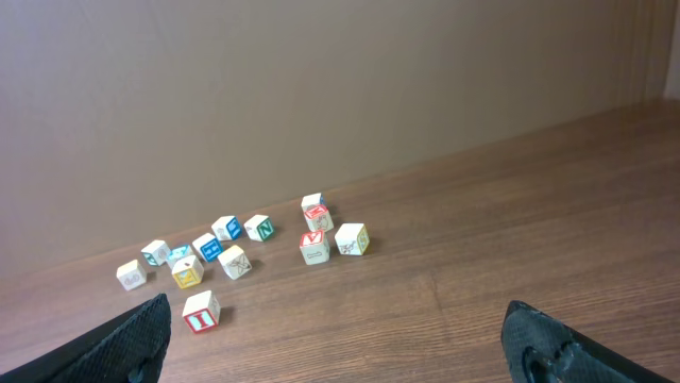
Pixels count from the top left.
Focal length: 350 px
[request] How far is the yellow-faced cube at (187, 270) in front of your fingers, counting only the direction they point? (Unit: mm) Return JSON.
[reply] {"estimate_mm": 314}
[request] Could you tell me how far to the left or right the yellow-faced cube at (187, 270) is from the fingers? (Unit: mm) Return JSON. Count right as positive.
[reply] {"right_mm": -209}
